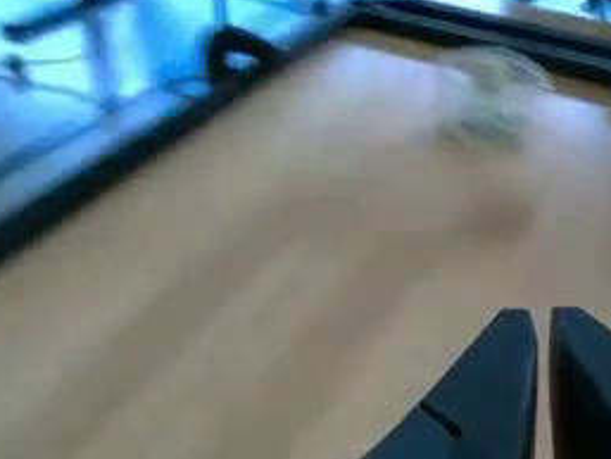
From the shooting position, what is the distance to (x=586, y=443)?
2.94 inches

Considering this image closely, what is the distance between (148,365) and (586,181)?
14.50 inches

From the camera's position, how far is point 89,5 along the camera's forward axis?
341.7cm

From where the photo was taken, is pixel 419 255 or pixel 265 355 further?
pixel 419 255

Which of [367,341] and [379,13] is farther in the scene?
[379,13]

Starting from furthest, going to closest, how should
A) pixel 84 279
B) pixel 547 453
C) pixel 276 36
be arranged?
pixel 276 36
pixel 84 279
pixel 547 453

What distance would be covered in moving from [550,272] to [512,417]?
1.542 ft

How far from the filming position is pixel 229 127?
0.685 metres

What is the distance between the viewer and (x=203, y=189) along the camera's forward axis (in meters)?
0.608

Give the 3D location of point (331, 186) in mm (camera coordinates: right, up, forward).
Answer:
(23, 34, 608)

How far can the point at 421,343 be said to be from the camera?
18.22 inches

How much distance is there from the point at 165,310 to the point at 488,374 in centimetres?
43.1

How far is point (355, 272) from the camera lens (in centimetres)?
52.1

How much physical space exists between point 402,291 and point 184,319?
137 millimetres

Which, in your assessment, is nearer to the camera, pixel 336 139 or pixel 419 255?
pixel 419 255

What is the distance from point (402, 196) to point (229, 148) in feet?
0.513

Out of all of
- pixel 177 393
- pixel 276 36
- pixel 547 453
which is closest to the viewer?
pixel 547 453

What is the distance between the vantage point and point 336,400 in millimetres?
429

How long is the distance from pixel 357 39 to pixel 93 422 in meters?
0.550

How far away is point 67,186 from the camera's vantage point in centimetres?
57.9

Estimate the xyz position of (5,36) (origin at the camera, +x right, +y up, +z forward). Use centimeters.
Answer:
(-113.8, 75.1, 321.8)

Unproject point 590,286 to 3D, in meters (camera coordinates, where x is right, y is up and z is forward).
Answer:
(0.194, -0.039, 0.501)

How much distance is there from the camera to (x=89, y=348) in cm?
47.2
